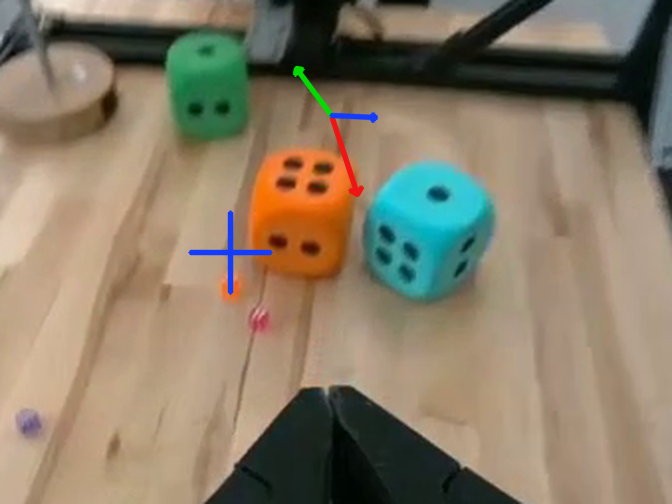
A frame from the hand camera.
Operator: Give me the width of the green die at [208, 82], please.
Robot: Close to 8.0 cm.
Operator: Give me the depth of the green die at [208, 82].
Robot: Somewhere near 63.7 cm.
